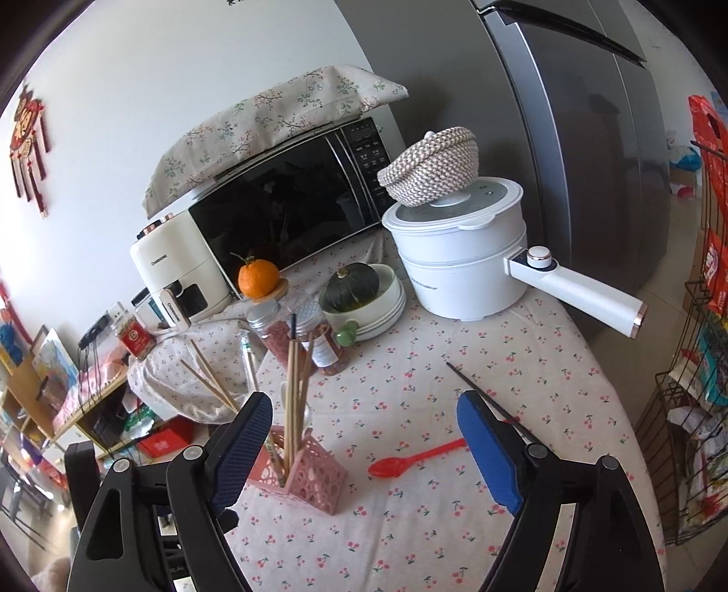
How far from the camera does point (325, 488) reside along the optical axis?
0.892ft

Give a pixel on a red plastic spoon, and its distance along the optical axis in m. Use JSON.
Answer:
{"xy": [414, 460], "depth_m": 0.296}

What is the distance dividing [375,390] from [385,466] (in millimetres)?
125

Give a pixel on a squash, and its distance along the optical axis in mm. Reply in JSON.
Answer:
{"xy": [359, 291], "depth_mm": 476}

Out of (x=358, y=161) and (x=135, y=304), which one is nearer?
(x=358, y=161)

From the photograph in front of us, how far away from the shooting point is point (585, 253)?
0.42 m

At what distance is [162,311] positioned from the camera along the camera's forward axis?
2.100 ft

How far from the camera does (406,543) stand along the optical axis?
21.8 cm

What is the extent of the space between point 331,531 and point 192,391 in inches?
24.14

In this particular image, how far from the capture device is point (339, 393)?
42.9cm

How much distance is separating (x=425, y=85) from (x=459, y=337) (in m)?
0.60

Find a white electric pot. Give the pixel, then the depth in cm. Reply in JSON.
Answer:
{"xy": [460, 269], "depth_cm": 36.9}

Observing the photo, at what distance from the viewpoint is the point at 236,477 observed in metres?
0.07

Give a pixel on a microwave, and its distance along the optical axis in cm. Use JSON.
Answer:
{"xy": [282, 218], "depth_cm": 55.4}

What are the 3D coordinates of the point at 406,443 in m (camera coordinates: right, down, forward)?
(0.049, 0.152, 0.321)

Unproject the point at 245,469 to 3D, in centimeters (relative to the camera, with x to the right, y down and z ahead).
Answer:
(-4.2, 5.2, 8.1)

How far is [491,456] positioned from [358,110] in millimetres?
607

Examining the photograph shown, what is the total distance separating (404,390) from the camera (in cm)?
38.7

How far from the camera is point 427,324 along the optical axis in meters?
0.47

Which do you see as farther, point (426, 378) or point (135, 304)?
point (135, 304)
